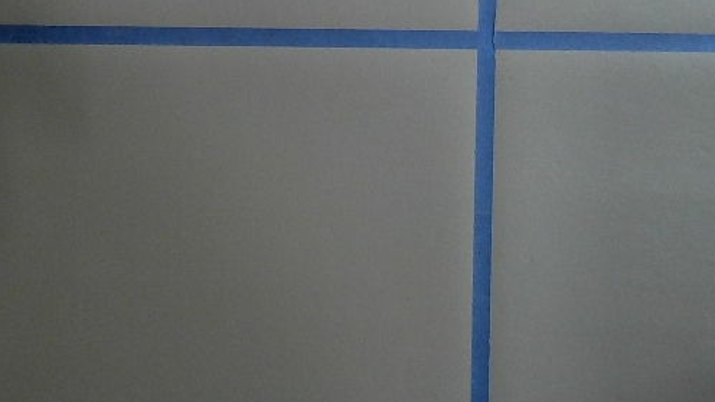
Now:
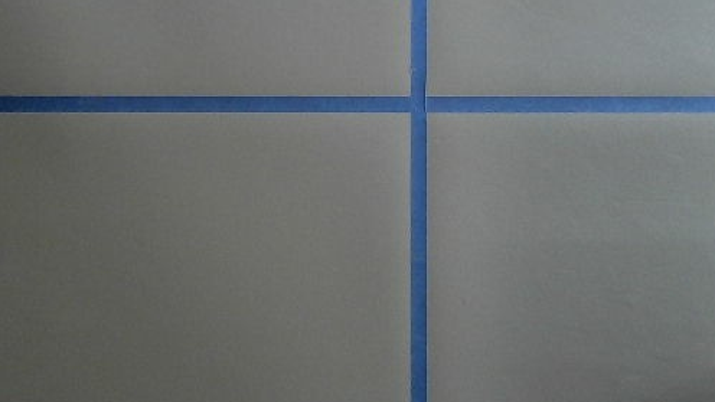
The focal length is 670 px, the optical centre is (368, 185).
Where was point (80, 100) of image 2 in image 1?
[107, 30]
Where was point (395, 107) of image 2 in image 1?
[460, 43]
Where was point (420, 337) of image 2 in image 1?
[483, 297]
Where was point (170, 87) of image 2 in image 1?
[208, 17]
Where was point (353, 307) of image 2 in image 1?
[411, 264]
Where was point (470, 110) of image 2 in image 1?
[544, 47]
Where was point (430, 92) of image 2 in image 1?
[500, 27]
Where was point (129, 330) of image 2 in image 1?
[165, 286]
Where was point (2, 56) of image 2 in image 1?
out of view
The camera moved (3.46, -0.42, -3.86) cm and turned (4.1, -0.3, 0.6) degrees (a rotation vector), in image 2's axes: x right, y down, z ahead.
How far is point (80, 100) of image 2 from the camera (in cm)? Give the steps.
Match in image 1: (107, 30)
Lens distortion: small
With the camera's turn undone = (107, 30) rotated by (-4.1, 0.3, -0.6) degrees = (113, 83)
Parallax in x = 113 - 80 = 33 px
Pixels from centre = 113 - 368 = -255 px
Depth = (focal length × move right - pixels from centre × move ahead) / parallax = (670 × 3.46 - (-255) × (-3.86)) / 33 = (2318.2 - 984.3) / 33 = 1333.9 / 33 = 40.4 cm
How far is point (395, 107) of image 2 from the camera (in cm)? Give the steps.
Match in image 1: (460, 43)
Lens distortion: small
With the camera's turn undone = (460, 43) rotated by (-4.1, 0.3, -0.6) degrees = (461, 91)
Parallax in x = 461 - 395 = 66 px
Pixels from centre = 461 - 368 = 93 px
Depth = (focal length × move right - pixels from centre × move ahead) / parallax = (670 × 3.46 - 93 × (-3.86)) / 66 = (2318.2 - (-358.98)) / 66 = 2677.18 / 66 = 40.6 cm
